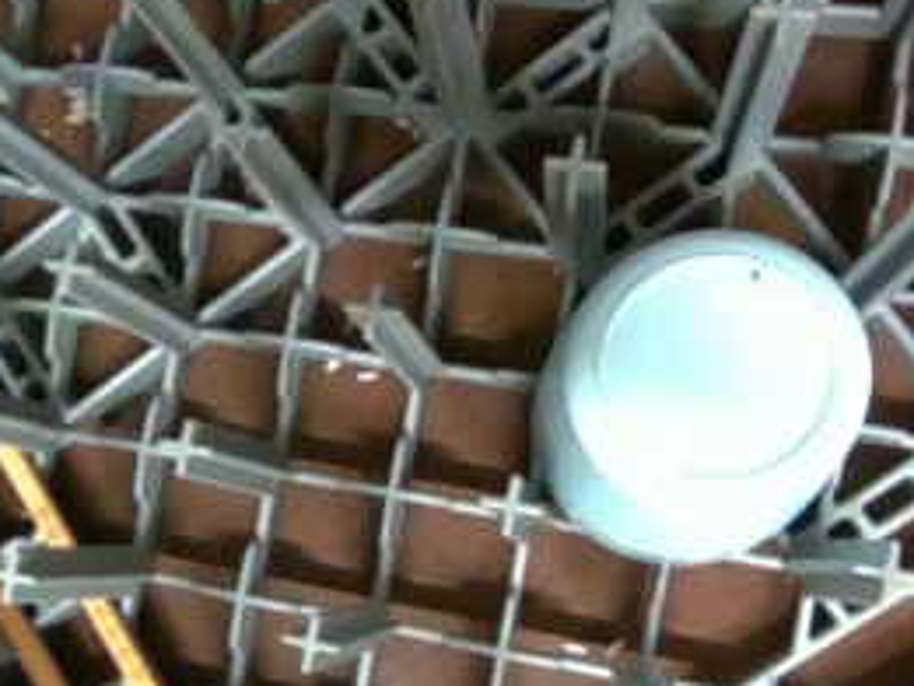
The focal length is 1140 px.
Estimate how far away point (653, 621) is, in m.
0.303
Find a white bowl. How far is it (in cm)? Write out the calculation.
Position in the image: (702, 400)
Endpoints: (576, 312), (829, 481)
Size in pixels = sqrt((829 - 576)^2 + (481 - 312)^2) = 304 px
Real size ≈ 5.8 cm
Distance = focal length * real size / size in pixels = 1140 * 5.8 / 304 = 21.8 cm
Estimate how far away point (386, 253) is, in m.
0.338
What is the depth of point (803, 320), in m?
0.214
